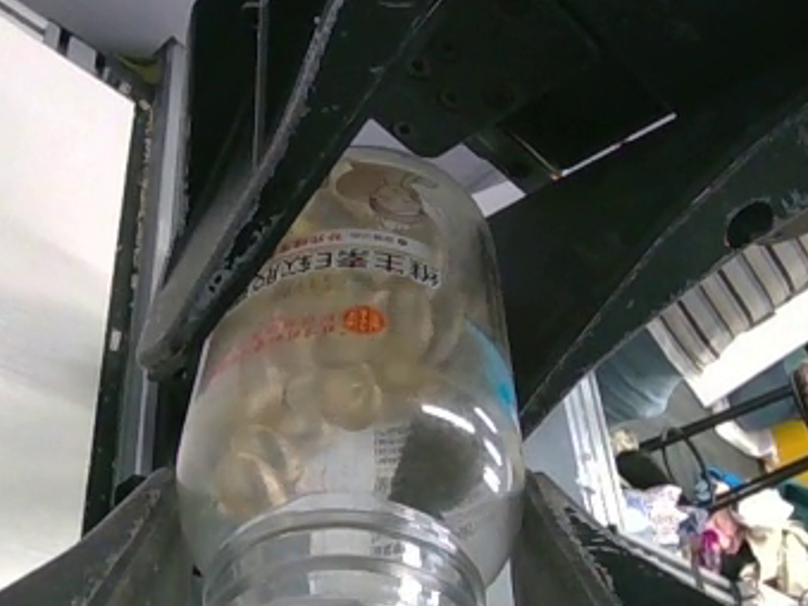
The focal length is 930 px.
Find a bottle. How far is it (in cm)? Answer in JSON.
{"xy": [349, 459], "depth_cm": 11.9}
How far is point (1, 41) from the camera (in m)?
0.589
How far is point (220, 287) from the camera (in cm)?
14.3
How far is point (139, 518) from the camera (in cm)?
11.9
